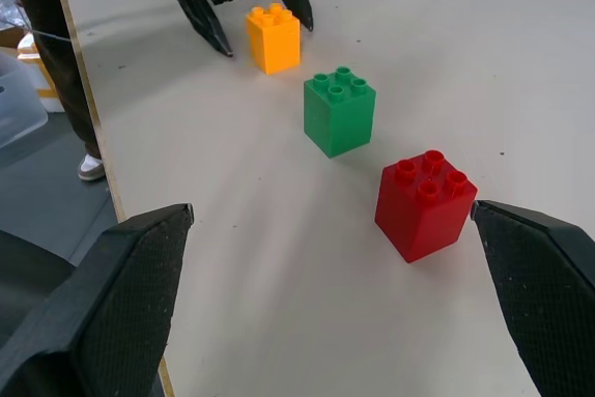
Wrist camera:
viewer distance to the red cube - 17 cm
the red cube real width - 5 cm
